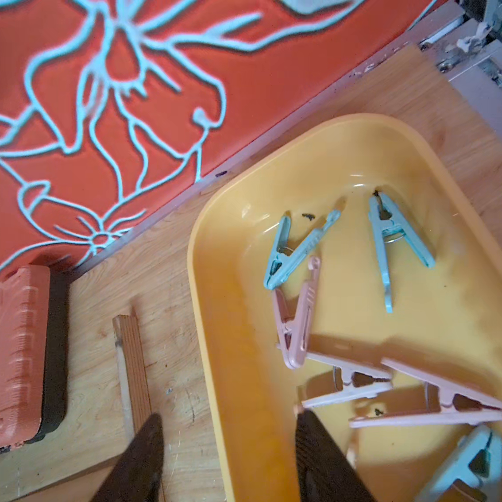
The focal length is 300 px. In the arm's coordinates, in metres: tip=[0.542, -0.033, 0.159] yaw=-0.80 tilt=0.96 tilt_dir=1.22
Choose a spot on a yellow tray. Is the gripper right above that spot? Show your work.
Yellow tray: at (217, 322)
Where the gripper would land: (334, 406)
Error right in the picture ≈ -0.066 m
Error up in the picture ≈ 0.050 m
Picture right, in the arm's axes = (cos(yaw), sin(yaw)) = (cos(-0.80), sin(-0.80)) = (0.697, -0.717)
Picture up, in the arm's axes = (-sin(yaw), cos(yaw)) = (0.717, 0.697)
Move = error right × picture right + error up × picture up = -0.066 × (0.697, -0.717) + 0.050 × (0.717, 0.697) = (-0.010, 0.082) m
Goal = tip + move = (0.542, -0.033) + (-0.010, 0.082) = (0.532, 0.049) m
Length of the move = √((-0.010)² + 0.082²) = 0.083 m
Lined up (within 0.02 m)? 0.083 ≥ 0.02, so no
